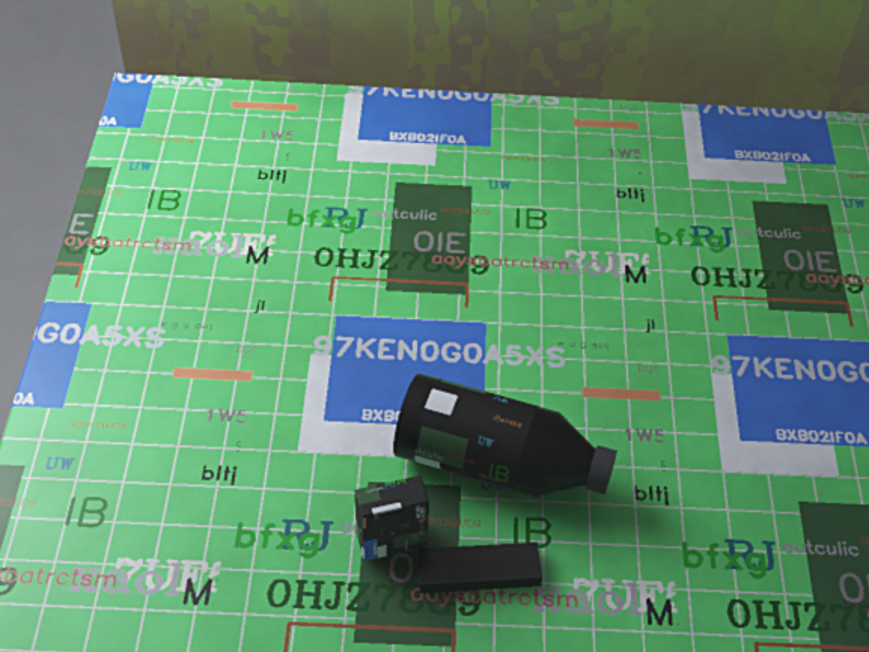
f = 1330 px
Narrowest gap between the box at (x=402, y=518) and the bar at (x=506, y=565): 6 millimeters
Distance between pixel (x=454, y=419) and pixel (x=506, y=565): 98 millimeters
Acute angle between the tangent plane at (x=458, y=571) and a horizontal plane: 0°
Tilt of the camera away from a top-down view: 40°
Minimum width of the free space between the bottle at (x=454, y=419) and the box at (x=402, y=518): 29 millimeters
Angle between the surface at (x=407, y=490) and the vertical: 90°
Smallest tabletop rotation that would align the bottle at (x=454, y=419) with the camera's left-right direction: 19°
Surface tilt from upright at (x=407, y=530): 0°
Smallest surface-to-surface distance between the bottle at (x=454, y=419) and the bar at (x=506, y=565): 30 millimeters
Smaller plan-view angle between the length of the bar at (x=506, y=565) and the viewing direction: 84°
